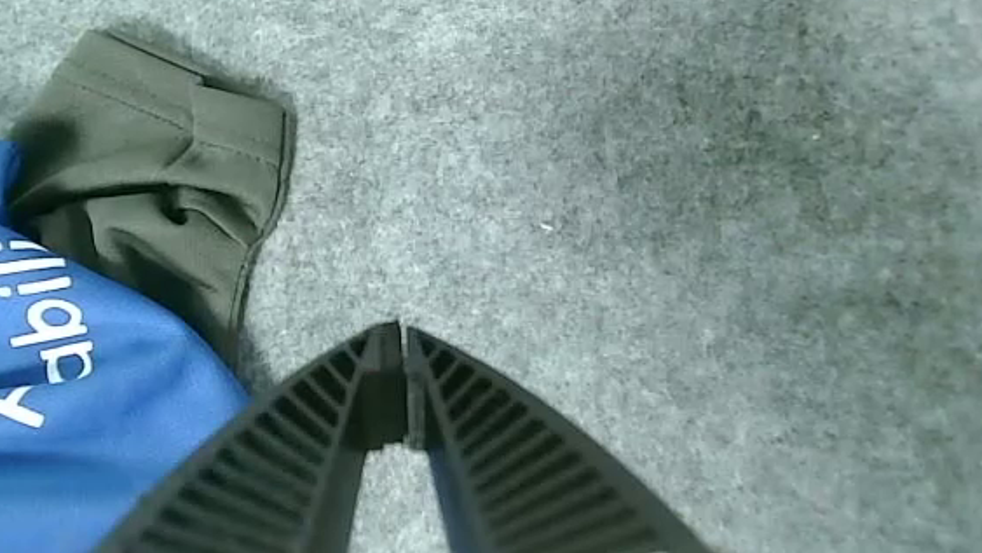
<question>which way must the blue shirt near column 14, row 456 travel sideways to end up centred in the photo? Return JSON.</question>
<answer>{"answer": "right"}</answer>
<question>Express, in the camera's frame, the shift needed to bring the blue shirt near column 14, row 456 to the location of the crumpled dark olive shirt near column 154, row 166: left/right, up/down, forward/back. Measure in centimeters. Positive means right and up and forward. Return JSON.</question>
<answer>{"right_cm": 2.6, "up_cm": 7.5, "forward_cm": 2.4}</answer>
<question>Looking at this image, is the crumpled dark olive shirt near column 154, row 166 narrow enough for a gripper whose fingers open to 20cm? Return JSON.</question>
<answer>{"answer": true}</answer>
